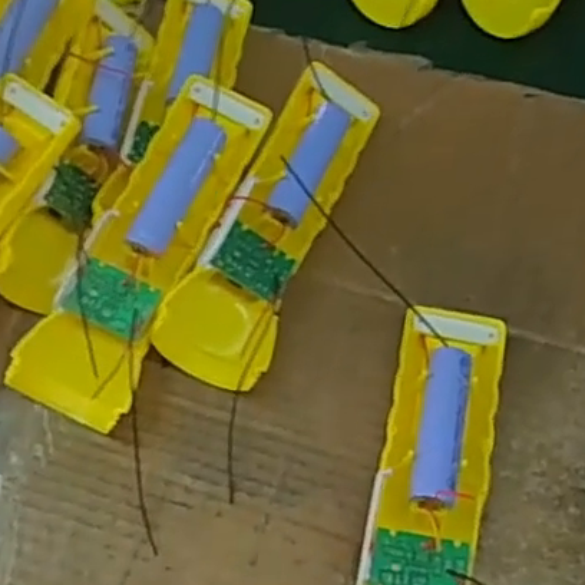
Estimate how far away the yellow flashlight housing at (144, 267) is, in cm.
36.7
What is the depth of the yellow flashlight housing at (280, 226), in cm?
38.5
